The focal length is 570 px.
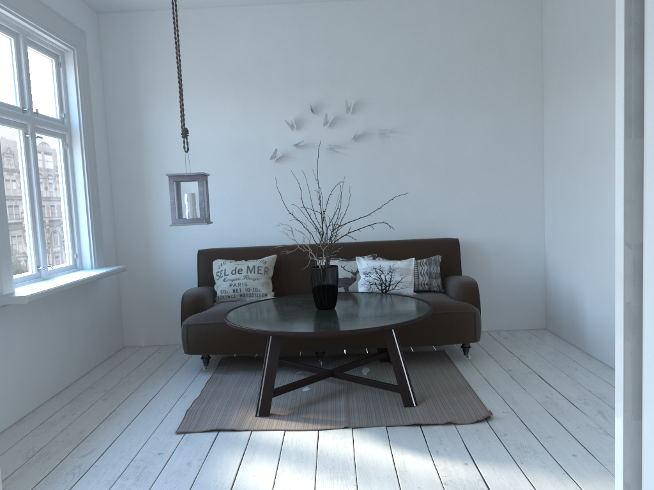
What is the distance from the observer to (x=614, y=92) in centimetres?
353

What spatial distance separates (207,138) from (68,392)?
88.8 inches

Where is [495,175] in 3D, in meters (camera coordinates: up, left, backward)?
(0.68, -1.42, -4.77)

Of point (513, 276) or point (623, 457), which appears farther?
point (513, 276)

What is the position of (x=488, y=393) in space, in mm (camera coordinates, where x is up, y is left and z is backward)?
(-817, -954, -3350)

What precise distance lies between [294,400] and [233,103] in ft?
8.51

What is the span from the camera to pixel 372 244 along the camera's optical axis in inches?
181

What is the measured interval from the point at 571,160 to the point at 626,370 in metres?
3.45

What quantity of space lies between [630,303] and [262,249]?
3.69 metres

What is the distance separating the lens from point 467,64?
4.68m

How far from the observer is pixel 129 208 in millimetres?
4817

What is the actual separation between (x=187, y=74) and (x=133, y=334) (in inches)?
89.0

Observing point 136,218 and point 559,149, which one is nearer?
point 559,149

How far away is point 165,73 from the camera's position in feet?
15.4

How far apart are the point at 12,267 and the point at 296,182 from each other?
2311 millimetres

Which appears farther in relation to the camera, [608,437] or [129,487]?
[608,437]

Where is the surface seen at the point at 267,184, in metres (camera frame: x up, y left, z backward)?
(0.60, 0.50, -4.79)

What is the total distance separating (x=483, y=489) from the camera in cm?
226

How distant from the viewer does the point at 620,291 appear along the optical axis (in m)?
1.12

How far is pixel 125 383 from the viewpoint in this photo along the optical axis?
3877mm

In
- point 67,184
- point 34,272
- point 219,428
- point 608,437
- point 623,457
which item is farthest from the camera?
point 67,184

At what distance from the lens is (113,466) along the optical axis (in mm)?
2621

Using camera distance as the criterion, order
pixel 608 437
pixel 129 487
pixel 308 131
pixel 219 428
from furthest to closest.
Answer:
pixel 308 131
pixel 219 428
pixel 608 437
pixel 129 487
